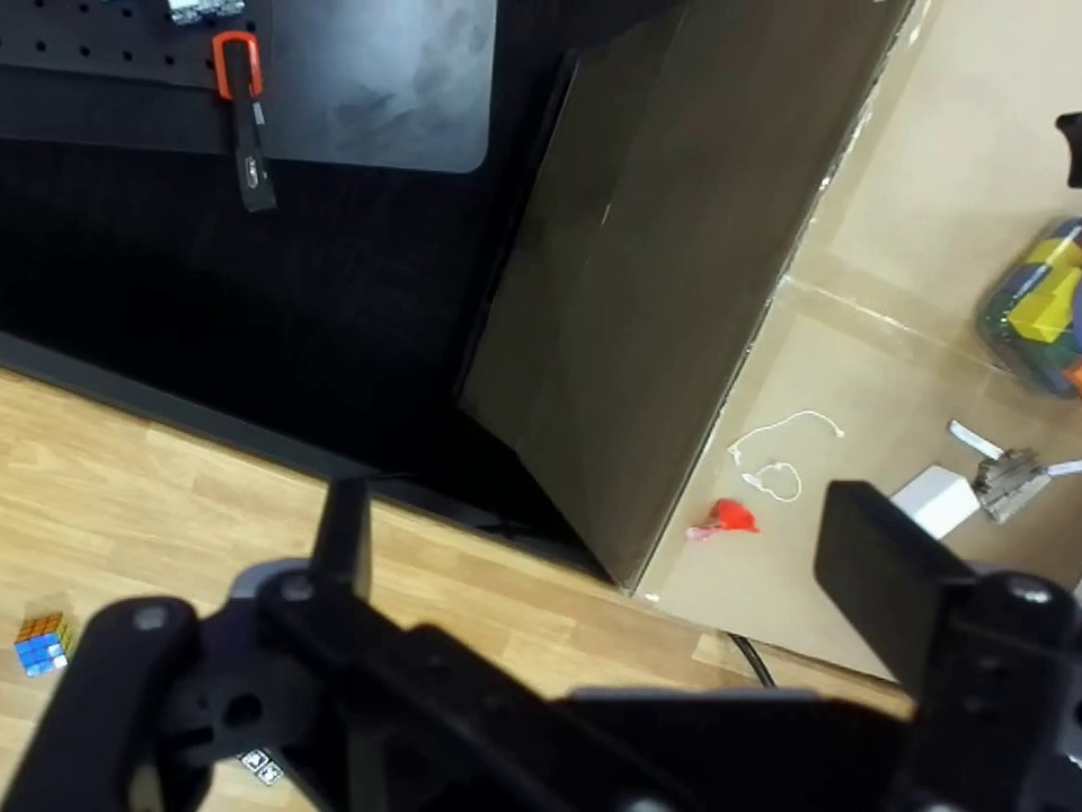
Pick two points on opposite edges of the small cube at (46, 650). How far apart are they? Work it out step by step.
True size: about 4.0 cm
Edge pixels: (38, 618), (52, 670)
Size in pixels = sqrt((52 - 38)^2 + (670 - 618)^2) = 54 px
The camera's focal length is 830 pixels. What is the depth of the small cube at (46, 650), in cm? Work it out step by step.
Distance from the camera = focal length * true size / size in pixels = 830 * 4.0 / 54 = 61.5 cm
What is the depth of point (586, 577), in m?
0.729
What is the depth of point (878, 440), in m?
0.671
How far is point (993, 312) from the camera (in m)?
0.646
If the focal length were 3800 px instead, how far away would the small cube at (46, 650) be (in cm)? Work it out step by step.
Distance from the camera = focal length * true size / size in pixels = 3800 * 4.0 / 54 = 281.5 cm
